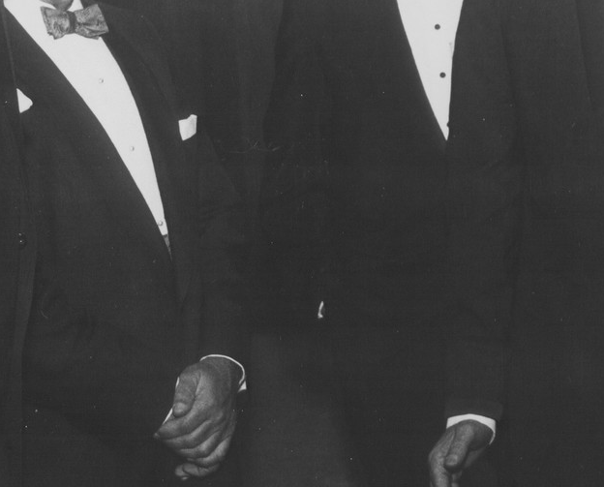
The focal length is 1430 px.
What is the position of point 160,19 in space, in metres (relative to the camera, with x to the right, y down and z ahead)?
(-0.66, -1.05, 6.76)

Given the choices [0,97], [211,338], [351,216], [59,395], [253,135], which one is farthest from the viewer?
[253,135]

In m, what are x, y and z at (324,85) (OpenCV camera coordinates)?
(0.05, -0.37, 3.33)

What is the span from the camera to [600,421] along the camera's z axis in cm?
256

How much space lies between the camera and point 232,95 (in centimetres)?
678

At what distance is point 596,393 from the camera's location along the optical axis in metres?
2.55

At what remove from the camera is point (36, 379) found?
2.23 m

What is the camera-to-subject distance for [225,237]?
274 centimetres

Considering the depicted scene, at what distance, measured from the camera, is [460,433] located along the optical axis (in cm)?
263

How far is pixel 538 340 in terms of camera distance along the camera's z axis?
2.64 meters

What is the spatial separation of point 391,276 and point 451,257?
46 cm

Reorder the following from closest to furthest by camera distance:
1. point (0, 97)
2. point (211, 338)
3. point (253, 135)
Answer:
point (0, 97) → point (211, 338) → point (253, 135)

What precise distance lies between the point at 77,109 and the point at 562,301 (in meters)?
0.92

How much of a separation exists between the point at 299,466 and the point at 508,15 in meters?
3.16

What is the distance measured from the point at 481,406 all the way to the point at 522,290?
23 centimetres

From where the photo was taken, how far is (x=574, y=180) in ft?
8.21

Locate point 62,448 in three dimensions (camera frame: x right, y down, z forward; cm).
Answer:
(-37, 32, 230)

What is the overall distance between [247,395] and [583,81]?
918 millimetres

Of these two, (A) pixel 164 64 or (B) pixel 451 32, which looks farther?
(B) pixel 451 32

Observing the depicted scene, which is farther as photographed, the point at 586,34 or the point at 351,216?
the point at 351,216

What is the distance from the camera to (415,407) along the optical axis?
3.09 meters

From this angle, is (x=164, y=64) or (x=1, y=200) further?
(x=164, y=64)

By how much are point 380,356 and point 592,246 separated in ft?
2.48
